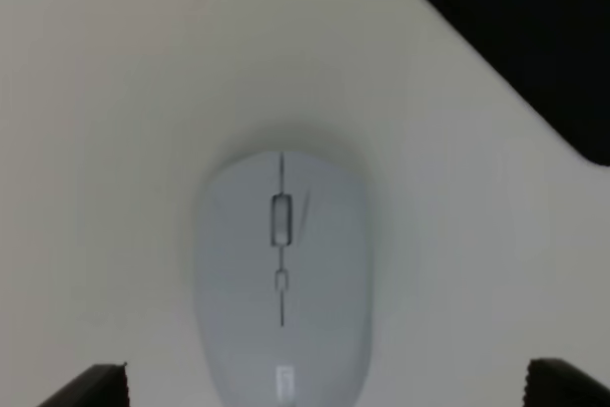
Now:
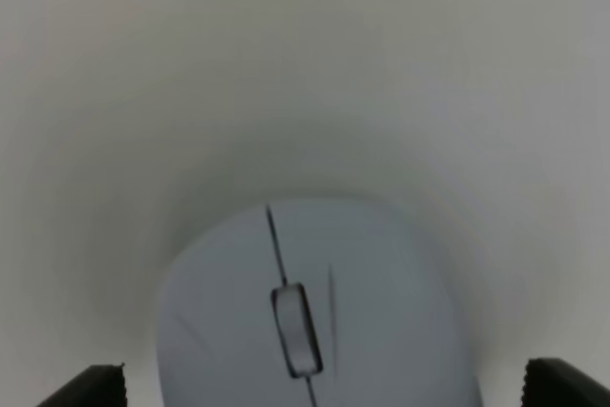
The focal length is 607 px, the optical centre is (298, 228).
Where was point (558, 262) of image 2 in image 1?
[432, 220]
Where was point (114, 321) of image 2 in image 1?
[172, 202]
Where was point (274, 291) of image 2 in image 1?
[275, 196]
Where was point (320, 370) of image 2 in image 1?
[289, 244]
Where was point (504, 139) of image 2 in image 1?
[413, 143]
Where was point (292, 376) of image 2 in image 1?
[272, 244]
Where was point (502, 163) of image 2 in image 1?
[410, 156]
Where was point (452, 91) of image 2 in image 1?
[390, 111]
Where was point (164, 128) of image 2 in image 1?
[231, 96]
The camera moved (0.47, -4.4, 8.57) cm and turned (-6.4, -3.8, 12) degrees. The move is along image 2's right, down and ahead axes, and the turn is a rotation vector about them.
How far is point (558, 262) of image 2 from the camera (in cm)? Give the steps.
In image 1: (432, 220)
Lens distortion: small
With the camera's turn undone = (432, 220) rotated by (6.4, 3.8, -12) degrees = (464, 119)
Disparity in y = 119 − 262 = -143 px
Pixels from centre = 119 − 228 = -109 px
Depth = (focal length × move down − pixels from centre × move ahead) / disparity = (607 × (-4.4) − (-109) × 8.57) / (-143) = (-2670.8 − (-934.13)) / (-143) = -1736.67 / (-143) = 12.1 cm
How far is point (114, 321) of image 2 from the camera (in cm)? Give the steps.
In image 1: (172, 202)
Lens distortion: small
With the camera's turn undone = (172, 202) rotated by (6.4, 3.8, -12) degrees = (203, 157)
Disparity in y = 157 − 321 = -164 px
Pixels from centre = 157 − 228 = -71 px
Depth = (focal length × move down − pixels from centre × move ahead) / disparity = (607 × (-4.4) − (-71) × 8.57) / (-164) = (-2670.8 − (-608.47)) / (-164) = -2062.33 / (-164) = 12.6 cm
